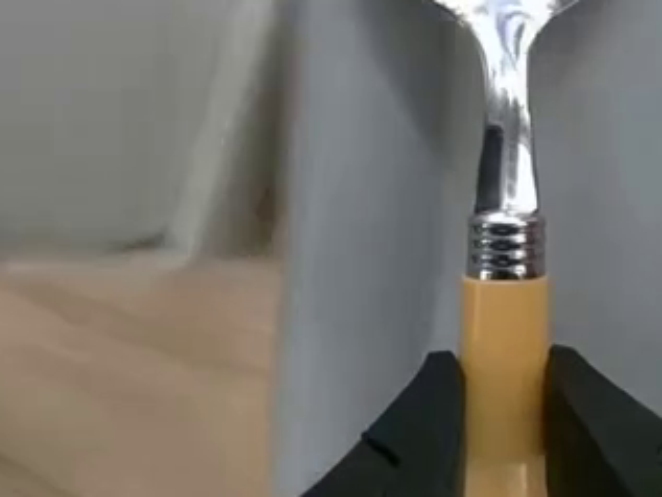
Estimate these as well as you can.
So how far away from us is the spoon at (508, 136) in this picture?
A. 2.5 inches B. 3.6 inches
B. 3.6 inches
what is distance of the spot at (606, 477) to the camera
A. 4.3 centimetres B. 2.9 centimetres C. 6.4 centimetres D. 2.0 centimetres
C. 6.4 centimetres
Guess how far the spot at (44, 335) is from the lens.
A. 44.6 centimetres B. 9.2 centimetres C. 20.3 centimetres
C. 20.3 centimetres
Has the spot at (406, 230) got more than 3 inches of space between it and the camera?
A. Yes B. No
A. Yes
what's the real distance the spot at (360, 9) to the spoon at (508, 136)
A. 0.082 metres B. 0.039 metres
B. 0.039 metres
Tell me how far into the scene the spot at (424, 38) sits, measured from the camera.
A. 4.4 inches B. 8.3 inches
A. 4.4 inches
